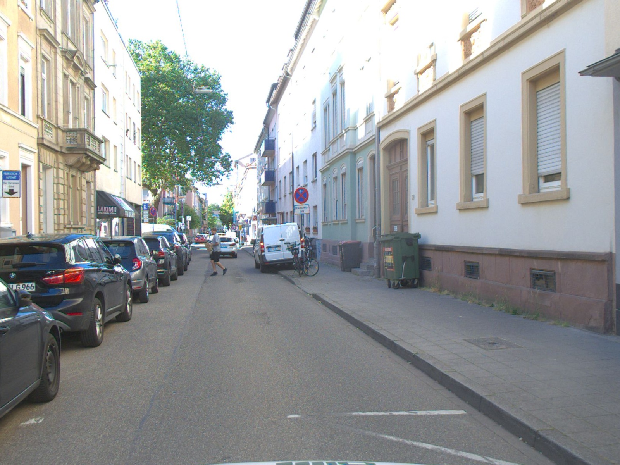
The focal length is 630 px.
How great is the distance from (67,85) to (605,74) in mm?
22861

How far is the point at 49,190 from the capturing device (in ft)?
78.1

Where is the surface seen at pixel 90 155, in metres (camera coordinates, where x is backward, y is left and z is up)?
(-25.31, 8.96, 3.02)

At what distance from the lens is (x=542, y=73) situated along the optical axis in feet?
33.7

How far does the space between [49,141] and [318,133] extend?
14.6 metres

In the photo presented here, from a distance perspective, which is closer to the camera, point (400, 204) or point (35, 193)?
point (400, 204)

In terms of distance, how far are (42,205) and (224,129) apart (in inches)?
1938

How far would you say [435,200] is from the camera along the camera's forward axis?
15.8 metres

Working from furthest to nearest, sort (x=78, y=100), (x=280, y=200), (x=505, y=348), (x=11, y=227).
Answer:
(x=280, y=200), (x=78, y=100), (x=11, y=227), (x=505, y=348)

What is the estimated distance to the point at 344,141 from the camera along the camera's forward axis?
2524cm

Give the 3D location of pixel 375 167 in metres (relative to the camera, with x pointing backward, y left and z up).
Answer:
(-22.04, -2.31, 2.18)

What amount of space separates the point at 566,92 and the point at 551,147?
1072 millimetres

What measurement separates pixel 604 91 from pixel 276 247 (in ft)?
58.7

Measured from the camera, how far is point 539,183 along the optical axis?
10642 mm

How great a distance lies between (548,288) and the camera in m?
10.1

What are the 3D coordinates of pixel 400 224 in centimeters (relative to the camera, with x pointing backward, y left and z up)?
(-1887, -272, 23)

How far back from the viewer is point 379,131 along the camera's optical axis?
20082mm

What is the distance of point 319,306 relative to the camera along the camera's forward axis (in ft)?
44.8

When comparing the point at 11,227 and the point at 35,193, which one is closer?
the point at 11,227

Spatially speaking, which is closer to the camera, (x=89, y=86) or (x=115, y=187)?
(x=89, y=86)

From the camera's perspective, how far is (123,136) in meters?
41.6

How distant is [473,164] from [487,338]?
564 cm

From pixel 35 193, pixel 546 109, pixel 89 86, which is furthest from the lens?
pixel 89 86
